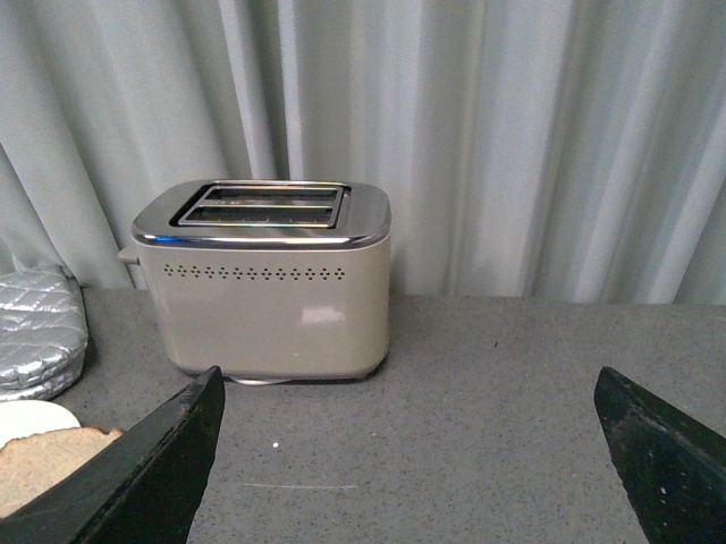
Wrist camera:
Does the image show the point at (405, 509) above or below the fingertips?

Below.

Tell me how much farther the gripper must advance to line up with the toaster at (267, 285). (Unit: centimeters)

28.6 centimeters.

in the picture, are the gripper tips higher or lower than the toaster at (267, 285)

Lower.

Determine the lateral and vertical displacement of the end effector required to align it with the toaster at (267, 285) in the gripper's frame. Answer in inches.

3.9 inches to the left; 5.8 inches down.

